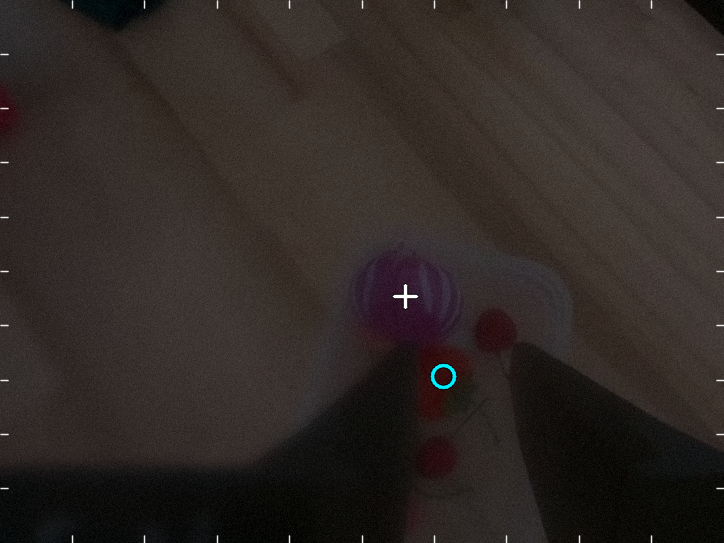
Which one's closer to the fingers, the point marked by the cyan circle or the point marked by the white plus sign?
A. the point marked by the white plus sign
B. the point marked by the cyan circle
A. the point marked by the white plus sign
